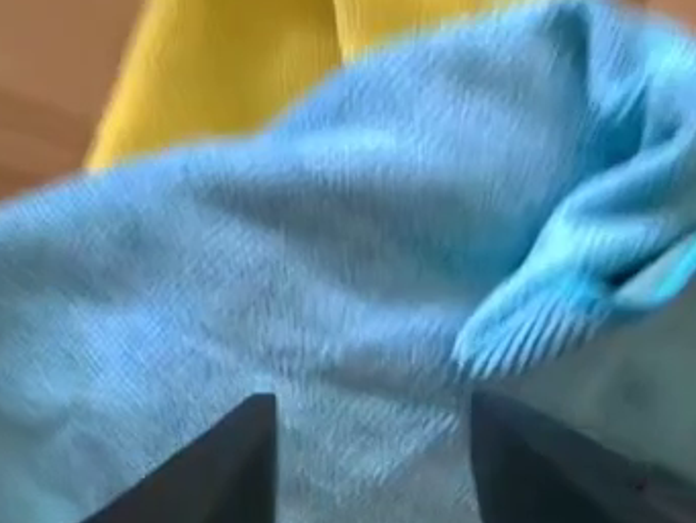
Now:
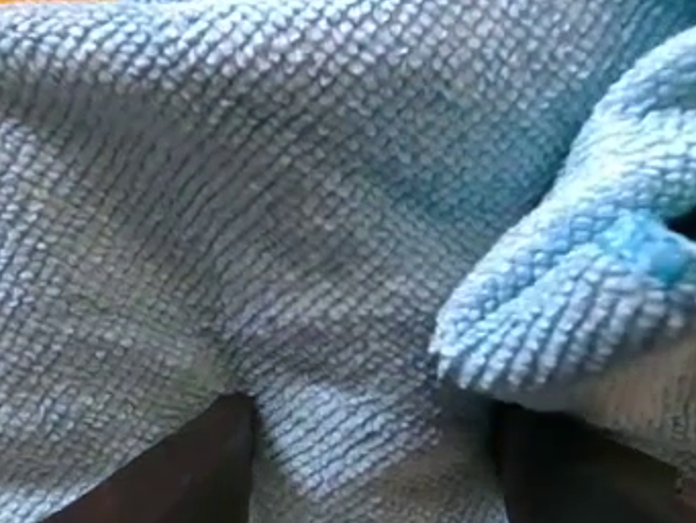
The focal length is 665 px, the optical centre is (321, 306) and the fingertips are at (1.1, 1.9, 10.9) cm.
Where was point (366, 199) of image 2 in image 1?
[411, 261]
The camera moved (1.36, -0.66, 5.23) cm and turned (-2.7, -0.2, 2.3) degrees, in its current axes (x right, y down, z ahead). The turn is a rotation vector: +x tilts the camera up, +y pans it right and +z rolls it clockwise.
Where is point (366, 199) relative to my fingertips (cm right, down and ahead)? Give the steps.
In image 1: (411, 261)
Lens distortion: small
With the camera's turn undone = (411, 261) rotated by (2.7, 0.2, -2.3) degrees = (411, 226)
Disparity in x = 411 − 366 = 45 px
Pixels from centre = 411 − 321 = 90 px
Depth = (focal length × move right − pixels from centre × move ahead) / disparity = (665 × 1.36 − 90 × 5.23) / 45 = (904.4 − 470.7) / 45 = 433.7 / 45 = 9.6 cm
Right of the camera = (x − centre x) × depth / focal length = (366 − 321) × 9.6 / 665 = 0.6 cm
Down from the camera = (y − centre y) × depth / focal length = (199 − 306) × 9.6 / 665 = -1.5 cm
From the fingertips = (right, down, depth) − fingertips = (0.6, -1.5, 9.6) − (1.1, 1.9, 10.9) = (-0.5, -3.4, -1.3) cm
Is that point where the fingertips would close? no
